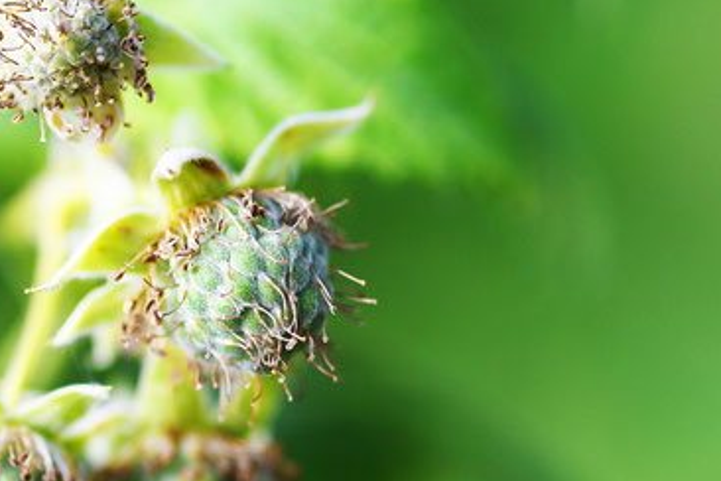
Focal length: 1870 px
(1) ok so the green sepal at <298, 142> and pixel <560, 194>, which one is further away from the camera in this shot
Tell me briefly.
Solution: Pixel <560, 194> is further away.
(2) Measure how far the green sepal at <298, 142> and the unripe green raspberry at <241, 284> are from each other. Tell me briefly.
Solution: Best guess: 0.010 m.
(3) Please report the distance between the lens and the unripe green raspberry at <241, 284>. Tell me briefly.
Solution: Approximately 0.096 m.
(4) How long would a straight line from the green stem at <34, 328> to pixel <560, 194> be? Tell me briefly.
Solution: It comes to 0.044 m.
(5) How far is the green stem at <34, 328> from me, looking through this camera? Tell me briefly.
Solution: 0.105 m from the camera.
